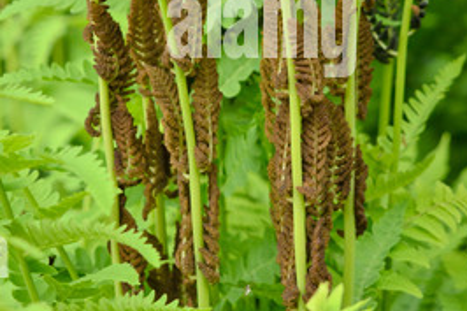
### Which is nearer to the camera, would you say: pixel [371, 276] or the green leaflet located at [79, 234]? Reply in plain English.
The green leaflet located at [79, 234] is nearer.

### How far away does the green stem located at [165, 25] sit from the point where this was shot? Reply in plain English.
Maybe 0.773 m.

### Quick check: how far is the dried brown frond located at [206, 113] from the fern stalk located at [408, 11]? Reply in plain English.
Around 0.142 m.

